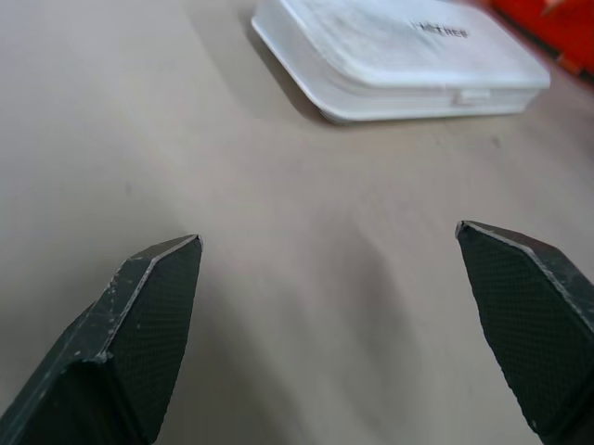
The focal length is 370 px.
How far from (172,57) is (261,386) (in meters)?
0.14

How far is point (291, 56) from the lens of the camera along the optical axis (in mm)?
157

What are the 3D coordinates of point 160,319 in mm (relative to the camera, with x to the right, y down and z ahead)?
(-27, 19, 72)

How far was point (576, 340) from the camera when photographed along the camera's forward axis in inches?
2.29

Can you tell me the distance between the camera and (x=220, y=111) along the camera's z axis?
153 millimetres

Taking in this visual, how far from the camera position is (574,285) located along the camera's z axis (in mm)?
63

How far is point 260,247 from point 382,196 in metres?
0.06

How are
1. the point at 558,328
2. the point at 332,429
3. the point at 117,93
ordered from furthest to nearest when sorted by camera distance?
1. the point at 117,93
2. the point at 332,429
3. the point at 558,328

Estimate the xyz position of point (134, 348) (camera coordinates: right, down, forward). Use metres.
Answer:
(-0.028, 0.021, 0.063)

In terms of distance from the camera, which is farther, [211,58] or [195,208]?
[211,58]

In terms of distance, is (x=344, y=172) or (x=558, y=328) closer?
(x=558, y=328)

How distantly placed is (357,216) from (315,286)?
0.04m

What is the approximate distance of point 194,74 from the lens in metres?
0.16

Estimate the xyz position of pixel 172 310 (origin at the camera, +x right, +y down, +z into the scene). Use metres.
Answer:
(-0.027, 0.018, 0.078)

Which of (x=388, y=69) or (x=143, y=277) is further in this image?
(x=388, y=69)

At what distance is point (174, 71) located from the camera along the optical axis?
0.16 meters

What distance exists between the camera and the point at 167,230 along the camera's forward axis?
0.374 ft

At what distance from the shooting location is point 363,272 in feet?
0.43

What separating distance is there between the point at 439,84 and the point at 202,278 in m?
0.14

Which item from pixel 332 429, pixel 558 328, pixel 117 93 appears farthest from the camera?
pixel 117 93

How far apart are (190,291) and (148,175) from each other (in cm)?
5.4

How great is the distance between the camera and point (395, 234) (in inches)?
5.79
